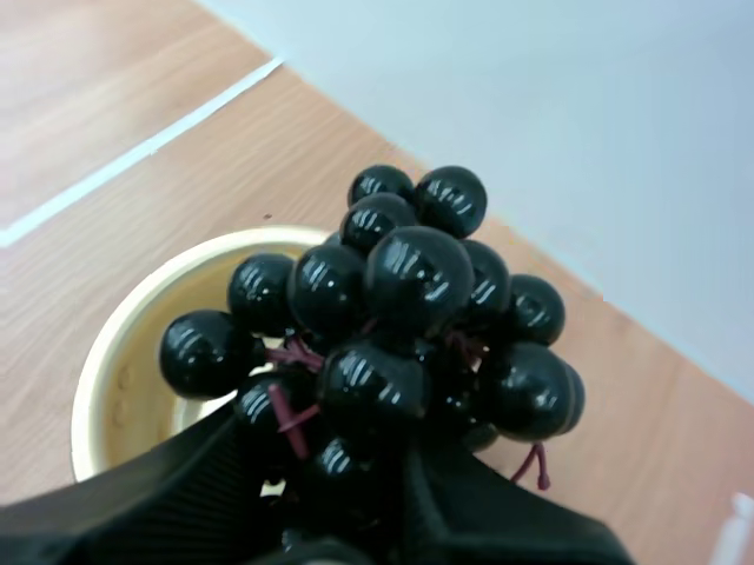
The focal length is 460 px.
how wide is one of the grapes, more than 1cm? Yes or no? Yes.
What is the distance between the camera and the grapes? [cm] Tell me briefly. The photo places the grapes at a depth of 9.2cm.
